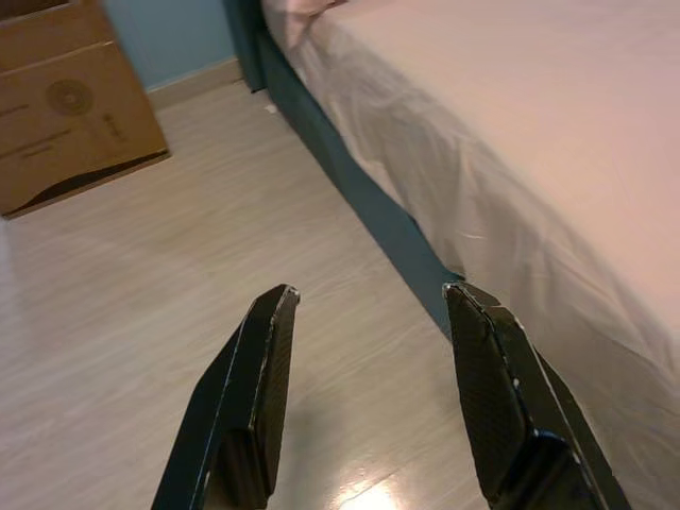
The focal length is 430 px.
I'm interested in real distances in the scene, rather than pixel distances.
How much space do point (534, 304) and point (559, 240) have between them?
0.096m

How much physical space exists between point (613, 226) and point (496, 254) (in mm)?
138

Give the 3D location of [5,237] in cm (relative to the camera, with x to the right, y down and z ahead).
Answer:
(-77.9, -3.6, 98.4)

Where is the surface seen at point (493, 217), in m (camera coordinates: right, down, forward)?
(0.183, -0.045, 0.543)

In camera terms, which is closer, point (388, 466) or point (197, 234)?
point (388, 466)

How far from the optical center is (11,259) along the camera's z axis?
0.956m

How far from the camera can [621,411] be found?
1.613 feet

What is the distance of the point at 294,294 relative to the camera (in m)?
0.107

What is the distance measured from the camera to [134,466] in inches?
30.56

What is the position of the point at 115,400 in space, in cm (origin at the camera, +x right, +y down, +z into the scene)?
(-44.2, 28.0, 82.4)

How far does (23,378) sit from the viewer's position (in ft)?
2.765

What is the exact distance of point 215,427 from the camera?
0.217ft

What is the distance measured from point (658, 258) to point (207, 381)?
1.634ft

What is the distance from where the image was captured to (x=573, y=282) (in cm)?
47.5

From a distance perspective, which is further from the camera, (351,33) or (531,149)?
(351,33)

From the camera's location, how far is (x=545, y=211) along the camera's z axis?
0.485 meters

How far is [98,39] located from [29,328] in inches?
23.39

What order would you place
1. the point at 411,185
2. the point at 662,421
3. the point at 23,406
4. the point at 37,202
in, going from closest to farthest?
the point at 662,421 < the point at 411,185 < the point at 23,406 < the point at 37,202

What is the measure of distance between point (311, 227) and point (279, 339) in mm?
911

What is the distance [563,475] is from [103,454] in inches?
36.46

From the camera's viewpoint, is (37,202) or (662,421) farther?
(37,202)

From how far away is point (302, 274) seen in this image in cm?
93.2

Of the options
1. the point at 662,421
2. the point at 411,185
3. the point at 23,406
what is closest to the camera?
the point at 662,421
